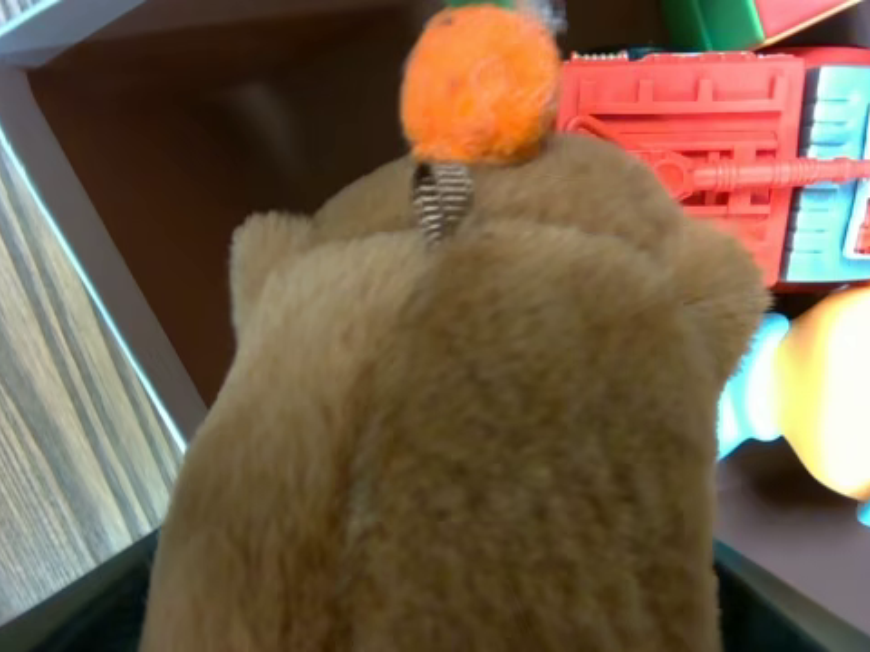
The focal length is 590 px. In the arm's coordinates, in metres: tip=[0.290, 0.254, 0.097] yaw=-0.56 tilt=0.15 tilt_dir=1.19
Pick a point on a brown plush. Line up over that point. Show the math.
Brown plush: at (444, 491)
Where the gripper would land: (456, 341)
Offset right in the picture ≈ 0.001 m
Offset up in the picture ≈ 0.025 m (measured parallel to the ground, though from here the point appears below the landing spot)
Picture right, in the arm's axes = (cos(yaw), sin(yaw)) = (cos(-0.56), sin(-0.56)) = (0.847, -0.531)
Picture up, in the arm's axes = (-sin(yaw), cos(yaw)) = (0.531, 0.847)
Move = offset right * picture right + offset up * picture up = 0.001 * (0.847, -0.531) + 0.025 * (0.531, 0.847) = (0.014, 0.021) m
Goal = tip + move = (0.290, 0.254) + (0.014, 0.021) = (0.304, 0.275) m
Length of the move = sqrt(0.014^2 + 0.021^2) = 0.025 m
Already lined up (within 0.02 m)? 0.025 >= 0.02, so no
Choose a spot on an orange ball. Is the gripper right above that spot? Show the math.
Orange ball: at (477, 109)
Where the gripper would land: (456, 341)
Offset right in the picture ≈ 0.004 m
Offset up in the picture ≈ 0.065 m
Picture right, in the arm's axes = (cos(yaw), sin(yaw)) = (cos(-0.56), sin(-0.56)) = (0.847, -0.531)
Picture up, in the arm's axes = (-sin(yaw), cos(yaw)) = (0.531, 0.847)
Move = offset right * picture right + offset up * picture up = 0.004 * (0.847, -0.531) + 0.065 * (0.531, 0.847) = (0.038, 0.053) m
Goal = tip + move = (0.290, 0.254) + (0.038, 0.053) = (0.328, 0.307) m
Length of the move = sqrt(0.038^2 + 0.053^2) = 0.065 m
Lined up (within 0.02 m)? 0.065 >= 0.02, so no
